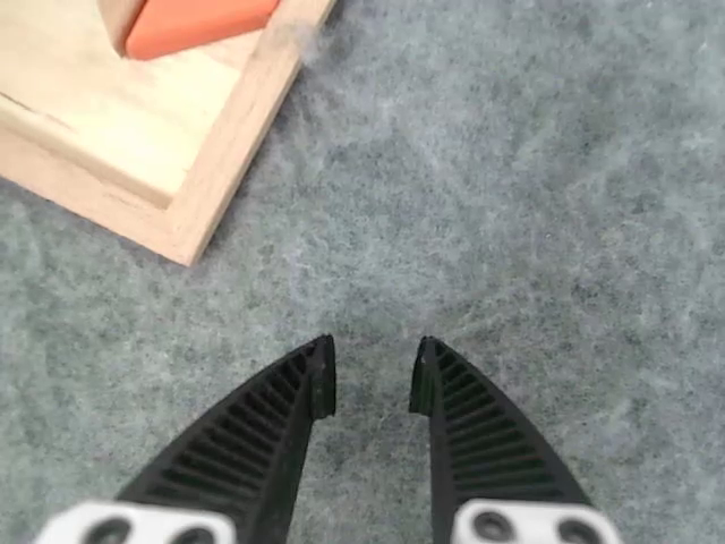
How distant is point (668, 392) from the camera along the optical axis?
15.1 centimetres

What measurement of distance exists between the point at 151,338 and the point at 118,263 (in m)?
0.020

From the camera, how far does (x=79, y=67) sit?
122 millimetres

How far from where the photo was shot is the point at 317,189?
13.4 centimetres

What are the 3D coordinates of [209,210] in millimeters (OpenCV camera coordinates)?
(-39, -15, 122)

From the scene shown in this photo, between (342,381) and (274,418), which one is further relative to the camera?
(342,381)

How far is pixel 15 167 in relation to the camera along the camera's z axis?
115mm

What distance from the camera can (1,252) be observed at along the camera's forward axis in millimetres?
123

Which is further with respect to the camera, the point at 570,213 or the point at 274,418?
the point at 570,213

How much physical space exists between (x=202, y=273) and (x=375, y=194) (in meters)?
0.049

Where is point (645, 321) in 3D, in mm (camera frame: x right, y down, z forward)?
(78, 14, 149)

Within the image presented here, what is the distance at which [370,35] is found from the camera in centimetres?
13.6

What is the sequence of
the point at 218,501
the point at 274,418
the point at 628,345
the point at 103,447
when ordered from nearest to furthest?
1. the point at 218,501
2. the point at 274,418
3. the point at 103,447
4. the point at 628,345

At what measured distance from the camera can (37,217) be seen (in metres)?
0.124

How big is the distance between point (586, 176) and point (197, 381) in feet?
0.390

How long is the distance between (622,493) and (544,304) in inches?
2.39

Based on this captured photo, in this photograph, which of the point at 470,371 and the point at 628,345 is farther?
the point at 628,345

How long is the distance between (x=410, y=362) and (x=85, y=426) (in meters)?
0.083

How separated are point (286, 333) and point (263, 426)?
1.51 inches

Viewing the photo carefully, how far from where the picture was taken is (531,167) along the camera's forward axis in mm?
142

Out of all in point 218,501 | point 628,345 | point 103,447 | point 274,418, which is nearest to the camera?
point 218,501

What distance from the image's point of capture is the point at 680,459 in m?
0.152

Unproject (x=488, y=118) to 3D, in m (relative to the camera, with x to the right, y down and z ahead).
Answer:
(0.031, -0.042, 0.140)
